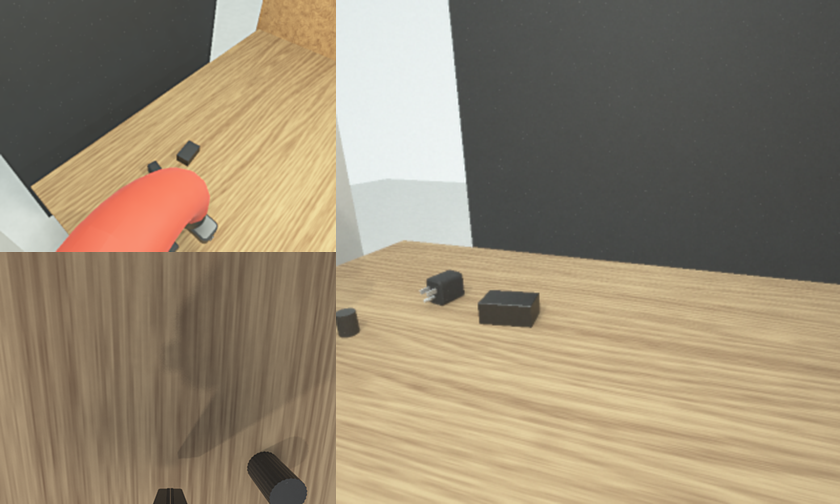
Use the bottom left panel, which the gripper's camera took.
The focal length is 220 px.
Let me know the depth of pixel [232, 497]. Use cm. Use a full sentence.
Pixel [232, 497] appears at a camera distance of 15.3 centimeters.
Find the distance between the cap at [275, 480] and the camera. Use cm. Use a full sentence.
The z-distance from the camera to the cap at [275, 480] is 12.3 centimeters.
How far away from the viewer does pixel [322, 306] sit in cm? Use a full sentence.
Measured from the camera, pixel [322, 306] is 13.1 centimeters away.
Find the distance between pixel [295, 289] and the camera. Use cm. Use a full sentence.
The range from the camera to pixel [295, 289] is 12.7 centimeters.
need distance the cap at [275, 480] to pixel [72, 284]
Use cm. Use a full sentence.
The straight-line distance between the cap at [275, 480] and pixel [72, 284] is 15.3 centimeters.
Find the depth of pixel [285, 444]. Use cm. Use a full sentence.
The distance between the lens and pixel [285, 444] is 14.8 centimeters.
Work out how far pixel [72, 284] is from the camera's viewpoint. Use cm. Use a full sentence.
Pixel [72, 284] appears at a camera distance of 11.6 centimeters.
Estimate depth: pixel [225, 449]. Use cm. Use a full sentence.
Looking through the camera, pixel [225, 449] is about 14.5 centimeters away.
